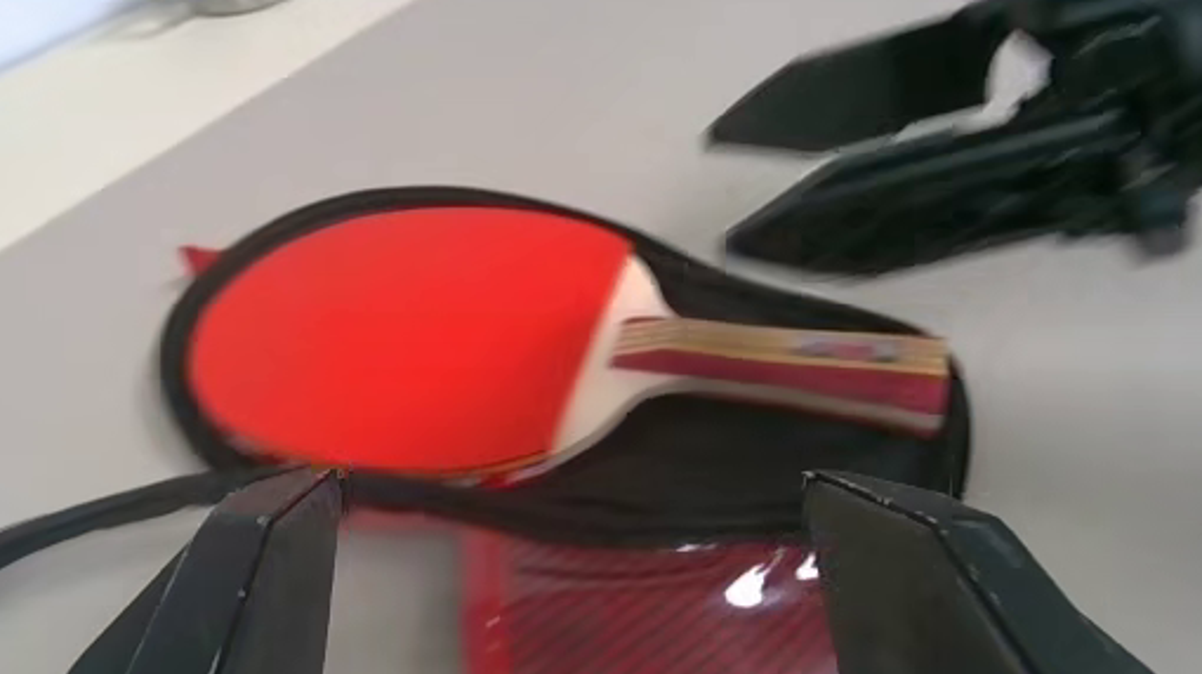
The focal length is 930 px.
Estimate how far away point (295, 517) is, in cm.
8.3
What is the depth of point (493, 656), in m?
0.224
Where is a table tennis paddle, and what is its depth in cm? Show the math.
Pixel: (524, 352)
Endpoints: (187, 342), (941, 342)
Size in pixels = 941 − 187 = 754 px
Physical size ≈ 25.0 cm
Distance = focal length × physical size / size in pixels = 930 × 25.0 / 754 = 30.8 cm
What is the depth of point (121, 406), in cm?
32.8
